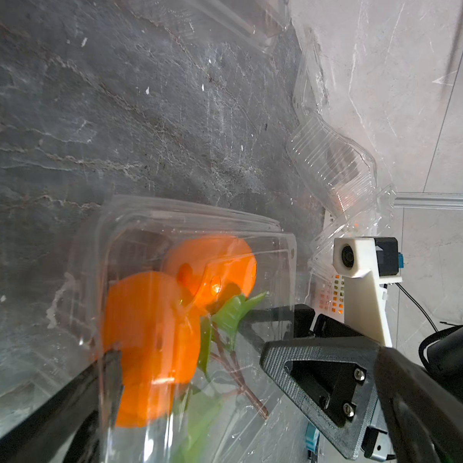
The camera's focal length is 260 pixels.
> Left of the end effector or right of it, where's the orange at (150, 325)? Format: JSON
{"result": "left"}
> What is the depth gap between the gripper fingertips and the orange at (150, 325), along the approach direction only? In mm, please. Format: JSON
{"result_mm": 18}
